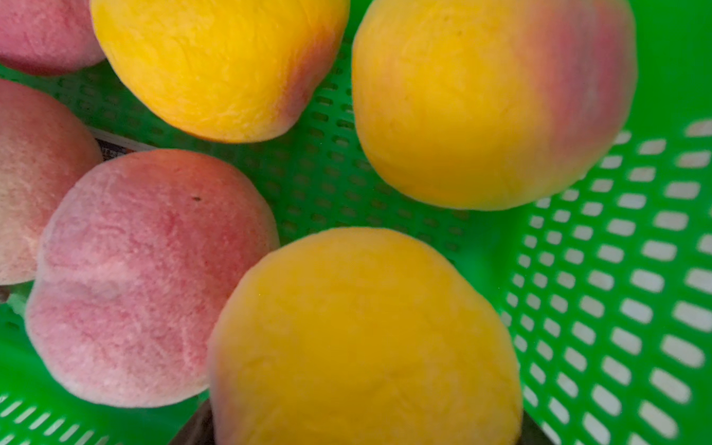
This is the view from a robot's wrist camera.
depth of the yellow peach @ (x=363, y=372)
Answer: 6.8 centimeters, roughly.
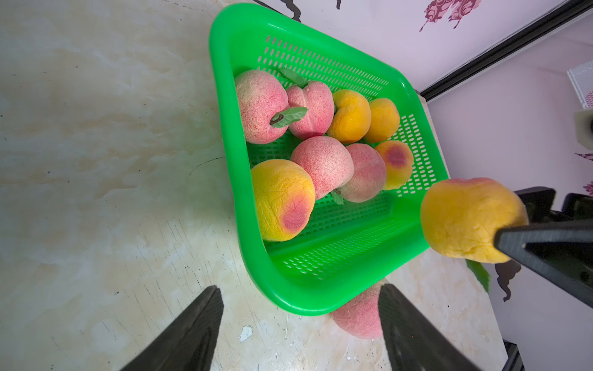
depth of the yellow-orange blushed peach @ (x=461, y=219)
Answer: 17.3 centimeters, roughly.
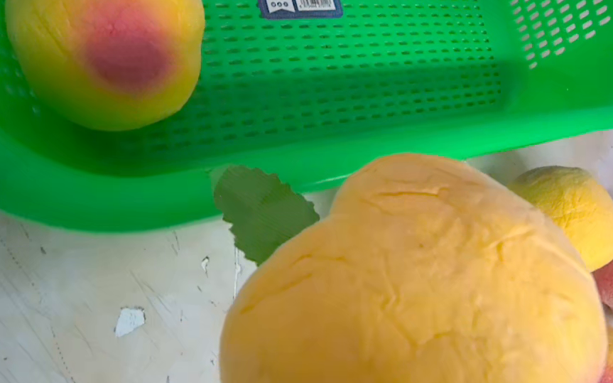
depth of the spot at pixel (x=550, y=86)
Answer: 32.5 centimeters, roughly.
